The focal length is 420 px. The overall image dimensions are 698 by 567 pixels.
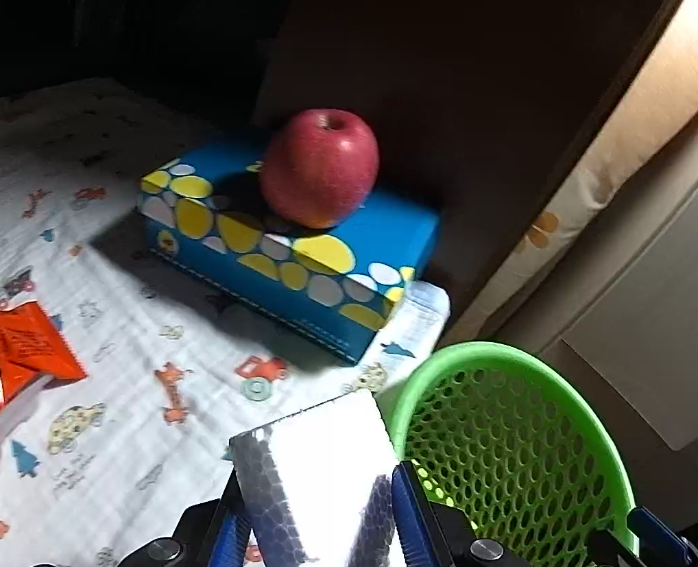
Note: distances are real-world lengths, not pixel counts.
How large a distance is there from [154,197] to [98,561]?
10.44 inches

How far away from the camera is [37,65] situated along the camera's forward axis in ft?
1.68

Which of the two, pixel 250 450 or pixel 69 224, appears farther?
pixel 69 224

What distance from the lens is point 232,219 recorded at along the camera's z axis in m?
0.29

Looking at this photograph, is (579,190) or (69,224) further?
(579,190)

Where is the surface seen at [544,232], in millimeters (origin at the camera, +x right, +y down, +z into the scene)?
(327, -97, 659)

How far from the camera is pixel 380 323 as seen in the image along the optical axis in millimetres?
293

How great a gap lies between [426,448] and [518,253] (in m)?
0.42

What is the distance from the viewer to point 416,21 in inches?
12.71

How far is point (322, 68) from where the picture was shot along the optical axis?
0.38 m

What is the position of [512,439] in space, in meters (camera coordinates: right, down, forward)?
(0.173, 0.154, 0.392)

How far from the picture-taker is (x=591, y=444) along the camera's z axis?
13.10 inches

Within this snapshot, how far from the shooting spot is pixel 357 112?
391mm

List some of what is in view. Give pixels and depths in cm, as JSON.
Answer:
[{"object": "apple", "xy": [320, 167], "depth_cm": 26.9}, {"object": "orange torn wrapper", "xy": [10, 356], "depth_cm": 20.0}, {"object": "tissue box", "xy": [281, 243], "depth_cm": 29.1}, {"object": "white styrofoam block", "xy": [322, 517], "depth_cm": 9.4}]

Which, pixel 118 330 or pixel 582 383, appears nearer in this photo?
pixel 118 330

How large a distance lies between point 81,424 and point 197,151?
0.25 metres

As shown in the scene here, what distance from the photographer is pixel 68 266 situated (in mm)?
317

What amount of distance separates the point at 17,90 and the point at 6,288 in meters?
0.49
